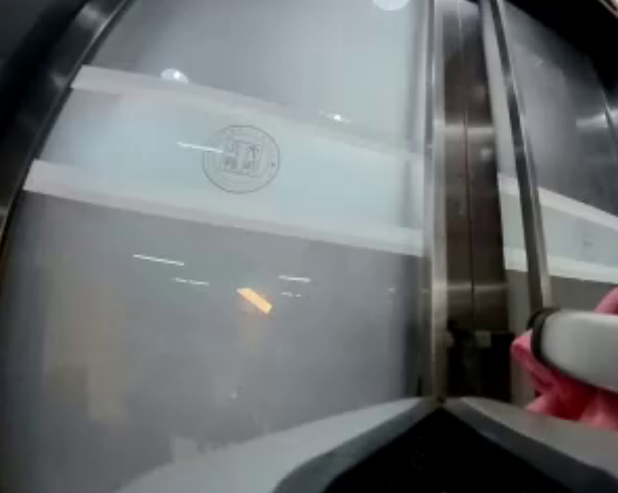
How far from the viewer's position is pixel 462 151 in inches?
20.46

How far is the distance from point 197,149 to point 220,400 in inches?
15.54

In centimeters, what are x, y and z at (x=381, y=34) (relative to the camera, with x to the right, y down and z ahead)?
(14.7, -53.6, 69.5)

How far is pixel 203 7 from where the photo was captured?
0.633 m

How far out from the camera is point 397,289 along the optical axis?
53.2 centimetres

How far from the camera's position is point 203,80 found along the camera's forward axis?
58.2cm

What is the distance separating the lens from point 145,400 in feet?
1.441

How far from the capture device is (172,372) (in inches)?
17.89

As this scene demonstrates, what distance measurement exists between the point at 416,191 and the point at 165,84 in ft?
1.696

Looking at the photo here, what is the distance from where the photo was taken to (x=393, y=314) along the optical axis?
0.519 metres

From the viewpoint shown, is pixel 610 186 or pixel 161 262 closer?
pixel 161 262

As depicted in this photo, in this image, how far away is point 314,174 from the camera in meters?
0.563

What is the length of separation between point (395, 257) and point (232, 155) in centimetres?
33.4

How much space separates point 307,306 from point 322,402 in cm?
15.2

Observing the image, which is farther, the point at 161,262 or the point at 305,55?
the point at 305,55

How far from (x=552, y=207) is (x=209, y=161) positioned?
0.704 m

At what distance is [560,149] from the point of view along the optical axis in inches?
25.15

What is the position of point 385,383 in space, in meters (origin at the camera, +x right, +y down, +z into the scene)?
(0.115, 0.228, 0.486)

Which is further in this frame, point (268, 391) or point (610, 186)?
point (610, 186)

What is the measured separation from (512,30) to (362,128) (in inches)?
29.16

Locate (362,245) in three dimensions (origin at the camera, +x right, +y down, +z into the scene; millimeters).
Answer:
(90, -2, 542)
